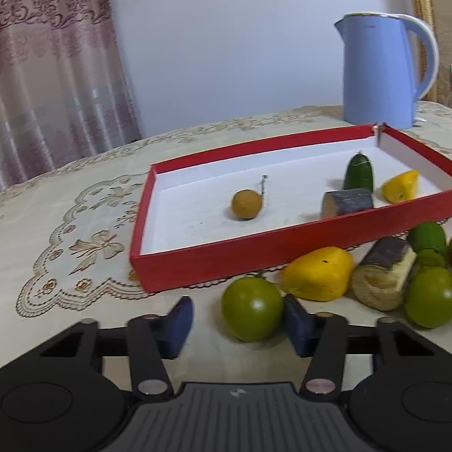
Question: Rotate this picture by 180°. Which side is the blue kettle on relative to the green round fruit at column 251, row 300, right or left?
Answer: left

Question: In photo terms, if a rope tied to the blue kettle is pulled rightwards, does the blue kettle move toward the centre or away from the centre?
Answer: away from the centre

Question: If the gripper drifted off the green round fruit at column 251, row 300 and ended up over the yellow fruit at column 319, row 276, which way did it drift, left or right?
Answer: right

Question: Treating the image as a 2D array with row 0 at the bottom, is the yellow fruit at column 319, row 276 in a lower-numbered row than the blue kettle?
Answer: yes

Question: Would the lens need a longer focus distance for the blue kettle than for the green round fruit at column 251, row 300?
Answer: yes

